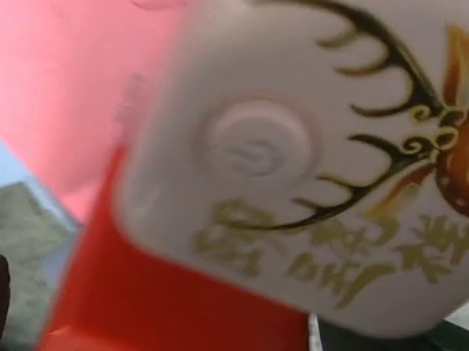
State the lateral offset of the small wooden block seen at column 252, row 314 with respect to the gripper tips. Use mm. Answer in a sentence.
I can't spot any small wooden block.

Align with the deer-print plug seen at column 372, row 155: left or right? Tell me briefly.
Right, that's it.

